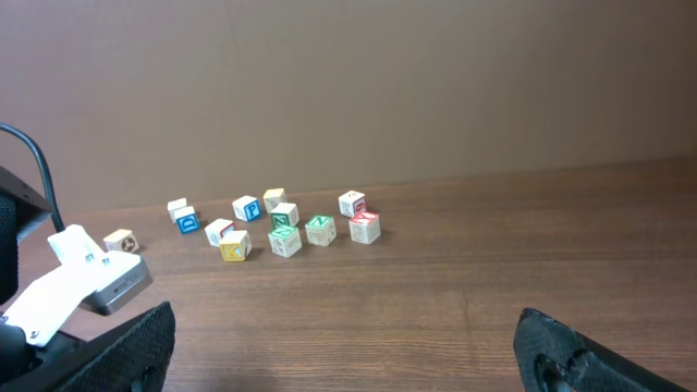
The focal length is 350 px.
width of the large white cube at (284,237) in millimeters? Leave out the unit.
40
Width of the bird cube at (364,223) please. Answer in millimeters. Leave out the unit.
39
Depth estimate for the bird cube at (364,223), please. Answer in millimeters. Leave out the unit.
459
